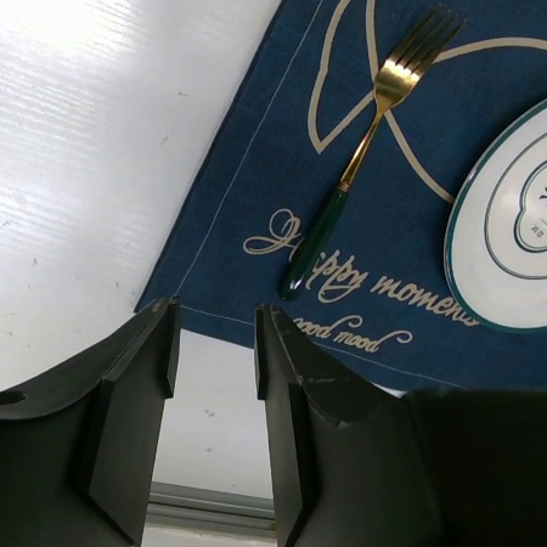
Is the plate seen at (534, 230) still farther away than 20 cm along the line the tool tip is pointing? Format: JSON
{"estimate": false}
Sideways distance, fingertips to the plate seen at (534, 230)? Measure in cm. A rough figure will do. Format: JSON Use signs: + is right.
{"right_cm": 21}
